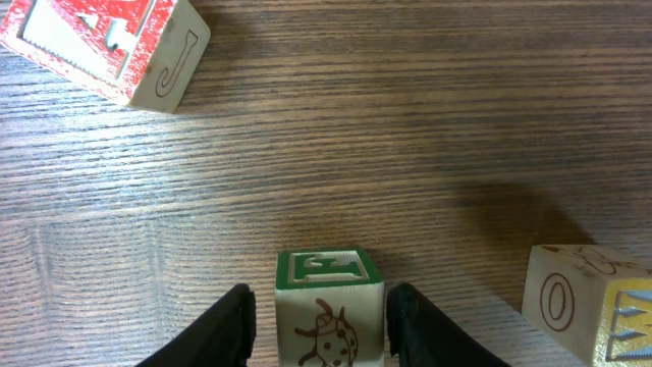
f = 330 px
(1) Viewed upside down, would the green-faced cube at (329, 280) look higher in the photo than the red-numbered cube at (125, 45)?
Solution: Yes
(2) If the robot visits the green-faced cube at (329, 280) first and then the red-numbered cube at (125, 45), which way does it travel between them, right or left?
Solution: Left
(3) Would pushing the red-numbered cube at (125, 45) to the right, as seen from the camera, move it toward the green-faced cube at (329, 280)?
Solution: Yes
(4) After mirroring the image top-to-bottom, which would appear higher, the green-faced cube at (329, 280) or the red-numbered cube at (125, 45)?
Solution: The green-faced cube
